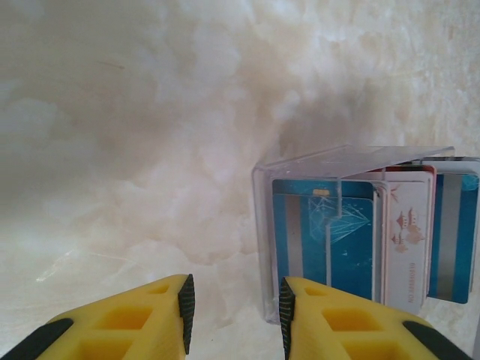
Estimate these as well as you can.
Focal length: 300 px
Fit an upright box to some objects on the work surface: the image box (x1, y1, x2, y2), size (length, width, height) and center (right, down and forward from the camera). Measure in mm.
clear plastic box: [253, 146, 454, 323], [150, 79, 46], [51, 16, 180] mm

